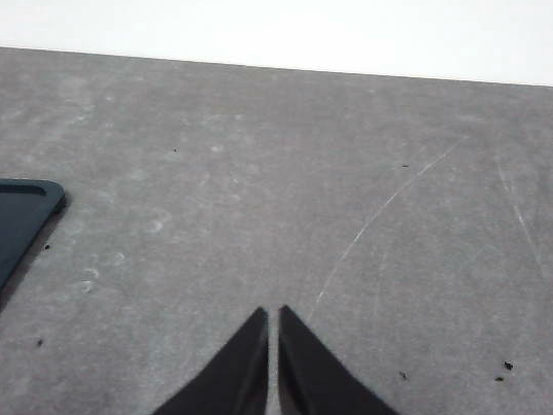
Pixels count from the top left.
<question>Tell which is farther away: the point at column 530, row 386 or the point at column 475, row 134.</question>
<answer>the point at column 475, row 134</answer>
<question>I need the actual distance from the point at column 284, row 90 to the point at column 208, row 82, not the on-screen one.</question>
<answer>0.103m</answer>
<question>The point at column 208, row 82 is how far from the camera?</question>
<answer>0.627m</answer>
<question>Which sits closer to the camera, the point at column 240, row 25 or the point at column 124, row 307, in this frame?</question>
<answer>the point at column 124, row 307</answer>
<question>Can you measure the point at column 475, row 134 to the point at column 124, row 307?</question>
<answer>0.446m</answer>
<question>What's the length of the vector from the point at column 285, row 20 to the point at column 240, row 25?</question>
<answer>0.065m</answer>
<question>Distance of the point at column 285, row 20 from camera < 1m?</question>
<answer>yes</answer>
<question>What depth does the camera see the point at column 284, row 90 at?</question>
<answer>0.627m</answer>
